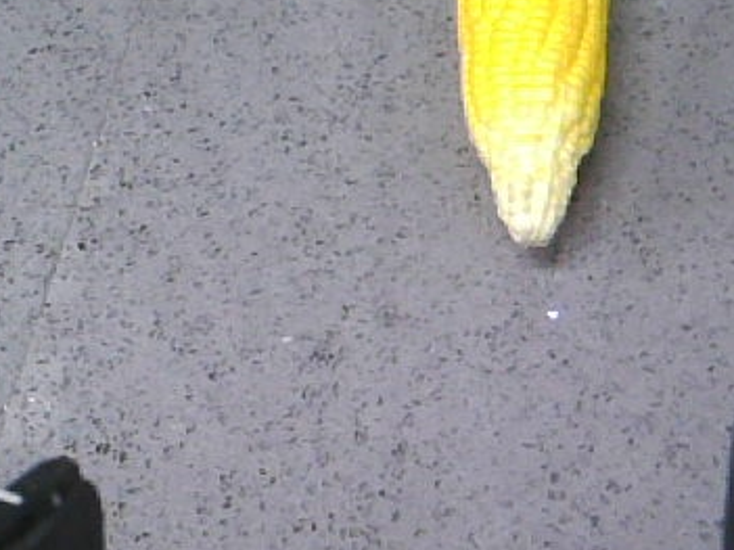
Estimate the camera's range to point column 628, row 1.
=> 35.9 centimetres
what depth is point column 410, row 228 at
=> 31.4 centimetres
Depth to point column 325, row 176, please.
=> 32.5 centimetres
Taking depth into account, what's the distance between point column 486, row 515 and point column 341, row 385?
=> 5.3 centimetres
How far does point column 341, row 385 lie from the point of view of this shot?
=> 28.9 centimetres
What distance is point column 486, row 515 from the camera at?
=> 26.9 centimetres
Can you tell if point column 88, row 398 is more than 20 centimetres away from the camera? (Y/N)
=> Y
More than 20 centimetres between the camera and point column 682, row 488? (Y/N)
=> Y
